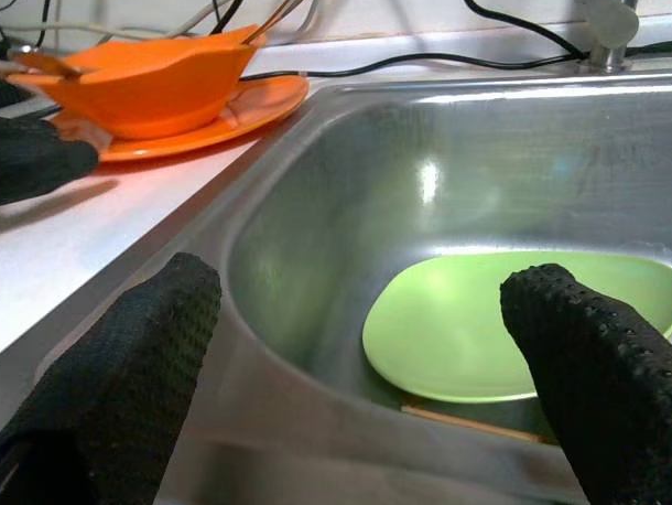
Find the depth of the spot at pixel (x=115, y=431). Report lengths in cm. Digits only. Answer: 6.0
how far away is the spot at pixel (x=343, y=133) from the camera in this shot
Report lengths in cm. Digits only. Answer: 35.4
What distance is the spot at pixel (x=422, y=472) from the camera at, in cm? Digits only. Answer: 9.6
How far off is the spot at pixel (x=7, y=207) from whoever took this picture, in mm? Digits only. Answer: 253
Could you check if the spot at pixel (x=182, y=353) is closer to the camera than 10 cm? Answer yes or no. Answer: yes
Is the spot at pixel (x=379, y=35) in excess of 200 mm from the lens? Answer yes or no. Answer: yes
